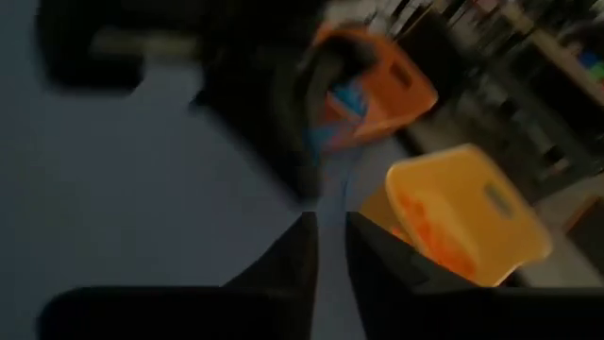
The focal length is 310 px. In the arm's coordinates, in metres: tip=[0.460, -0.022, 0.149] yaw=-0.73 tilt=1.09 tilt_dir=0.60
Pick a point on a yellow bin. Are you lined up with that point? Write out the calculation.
Yellow bin: pixel (449, 204)
Where the gripper would land if lowered vertically: (227, 320)
Offset right in the image ≈ 0.268 m
Offset up in the image ≈ 0.166 m
Image right, in the arm's axes = (cos(yaw), sin(yaw)) = (cos(-0.73), sin(-0.73)) = (0.745, -0.667)
Image up, in the arm's axes = (-sin(yaw), cos(yaw)) = (0.667, 0.745)
Move = offset right × image right + offset up × image up = 0.268 × (0.745, -0.667) + 0.166 × (0.667, 0.745) = (0.310, -0.055) m
Target = tip + move = (0.460, -0.022) + (0.310, -0.055) = (0.770, -0.077) m
Length of the move = √(0.310² + (-0.055)²) = 0.315 m
Lined up (within 0.02 m)? 0.315 ≥ 0.02, so no
